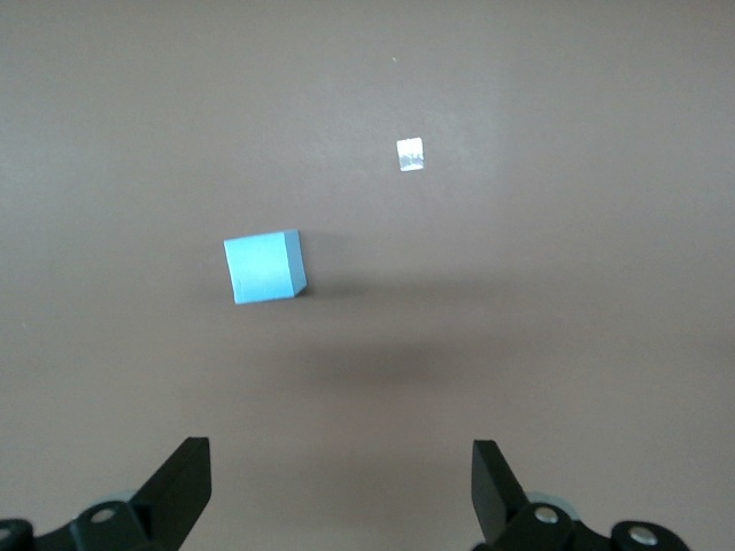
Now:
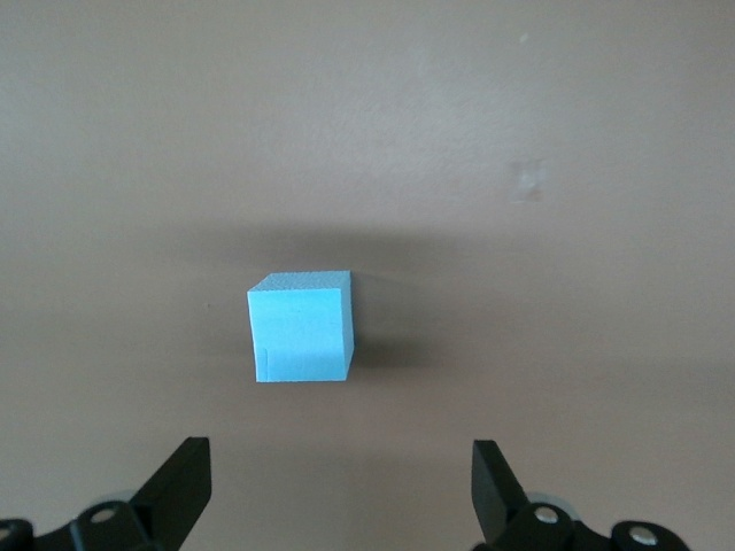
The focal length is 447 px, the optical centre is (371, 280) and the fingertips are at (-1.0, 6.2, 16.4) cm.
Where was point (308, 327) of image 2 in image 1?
[265, 260]
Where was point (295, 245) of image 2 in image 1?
[258, 215]
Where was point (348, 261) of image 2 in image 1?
[296, 223]
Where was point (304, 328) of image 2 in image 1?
[263, 262]
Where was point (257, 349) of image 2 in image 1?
[234, 279]
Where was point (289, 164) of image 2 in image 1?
[249, 160]
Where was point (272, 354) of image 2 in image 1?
[244, 282]
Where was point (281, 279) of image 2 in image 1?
[249, 236]
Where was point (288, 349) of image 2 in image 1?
[254, 278]
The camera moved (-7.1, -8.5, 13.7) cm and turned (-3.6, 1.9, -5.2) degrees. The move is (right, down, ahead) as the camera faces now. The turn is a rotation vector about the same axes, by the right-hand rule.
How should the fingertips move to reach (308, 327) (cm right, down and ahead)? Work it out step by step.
Match in image 1: (265, 260)
Lens distortion: small
With the camera's turn undone = (265, 260) rotated by (3.6, -1.9, 5.2) degrees = (252, 221)
Shift in y = 221 − 327 = -106 px
Pixels from centre = 221 − 280 = -59 px
Depth = (focal length × move down − pixels from centre × move ahead) / shift = (447 × (-8.5) − (-59) × 13.7) / (-106) = (-3799.5 − (-808.3)) / (-106) = -2991.2 / (-106) = 28.2 cm
Right of the camera = (x − centre x) × depth / focal length = (308 − 371) × 28.2 / 447 = -4.0 cm
Down from the camera = (y − centre y) × depth / focal length = (327 − 280) × 28.2 / 447 = 3.0 cm
Offset = (right, down, depth) − fingertips = (-4.0, 3.0, 28.2) − (-1.0, 6.2, 16.4) = (-3.0, -3.2, 11.8) cm
Between the fingers? no
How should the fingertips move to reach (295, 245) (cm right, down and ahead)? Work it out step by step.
Match in image 1: (258, 215)
Lens distortion: small
With the camera's turn undone = (258, 215) rotated by (3.6, -1.9, 5.2) degrees = (248, 174)
Shift in y = 174 − 245 = -71 px
Pixels from centre = 174 − 280 = -106 px
Depth = (focal length × move down − pixels from centre × move ahead) / shift = (447 × (-8.5) − (-106) × 13.7) / (-71) = (-3799.5 − (-1452.2)) / (-71) = -2347.3 / (-71) = 33.1 cm
Right of the camera = (x − centre x) × depth / focal length = (295 − 371) × 33.1 / 447 = -5.6 cm
Down from the camera = (y − centre y) × depth / focal length = (245 − 280) × 33.1 / 447 = -2.6 cm
Offset = (right, down, depth) − fingertips = (-5.6, -2.6, 33.1) − (-1.0, 6.2, 16.4) = (-4.6, -8.8, 16.7) cm
Between the fingers? no
